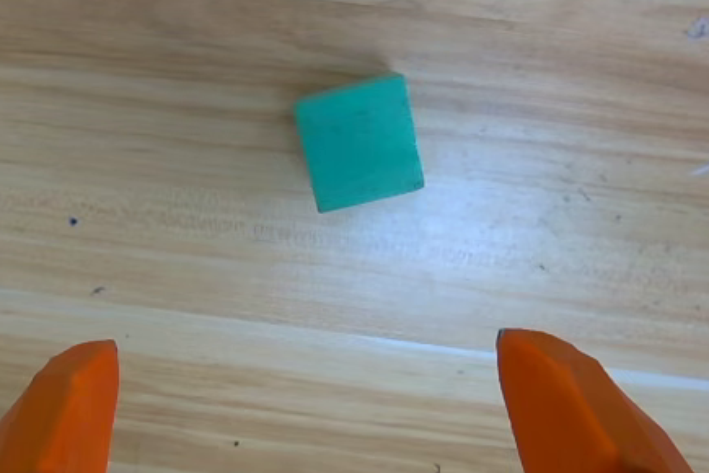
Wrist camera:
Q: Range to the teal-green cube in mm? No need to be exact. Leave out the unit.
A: 228
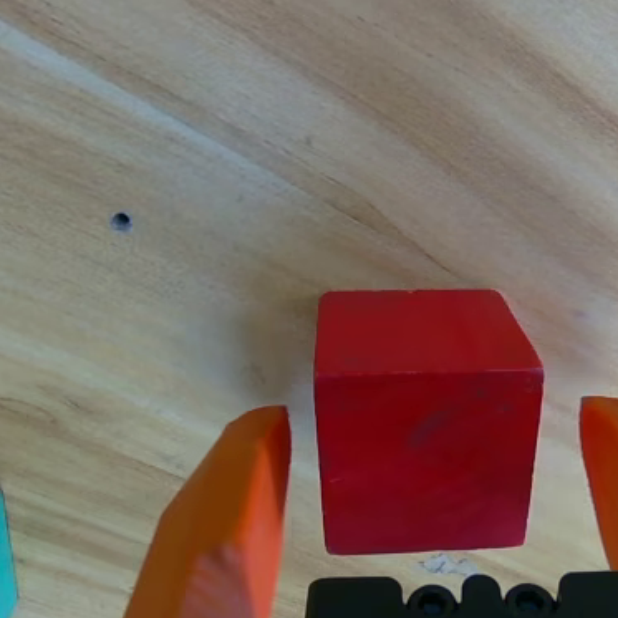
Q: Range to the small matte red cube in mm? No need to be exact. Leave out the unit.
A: 110
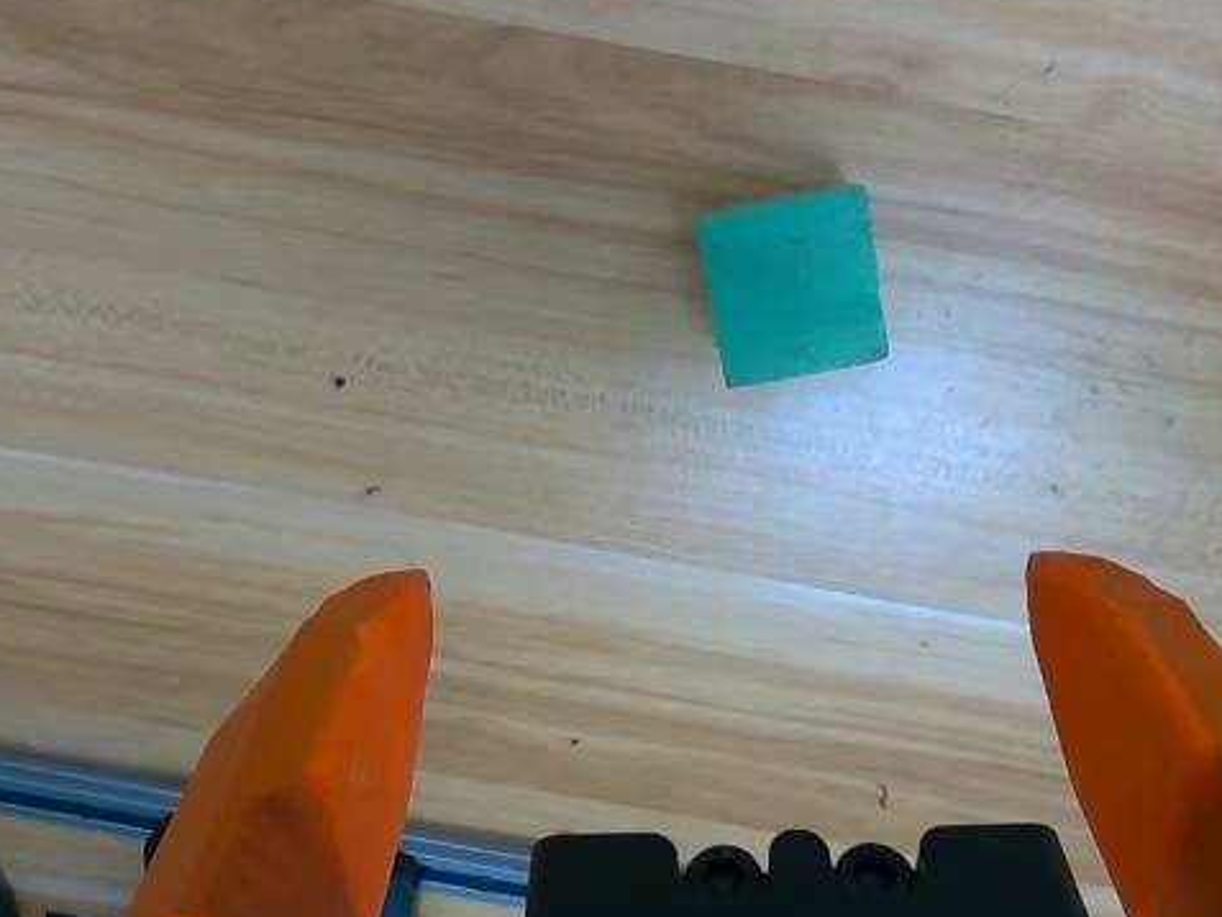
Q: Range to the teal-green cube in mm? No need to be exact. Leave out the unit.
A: 238
